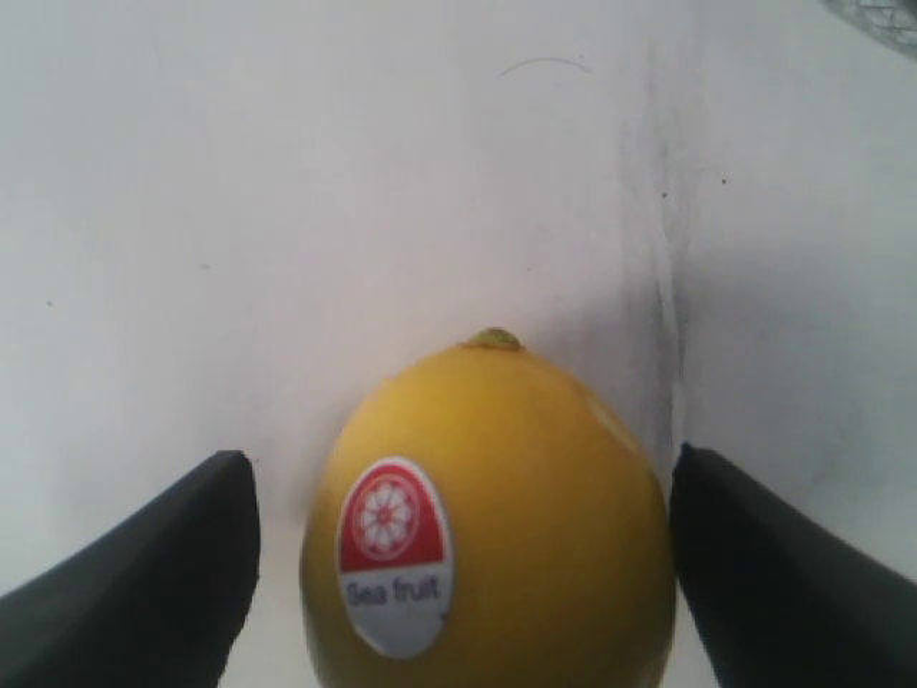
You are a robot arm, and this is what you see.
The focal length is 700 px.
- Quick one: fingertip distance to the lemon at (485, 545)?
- Around 31 millimeters, I'd say.
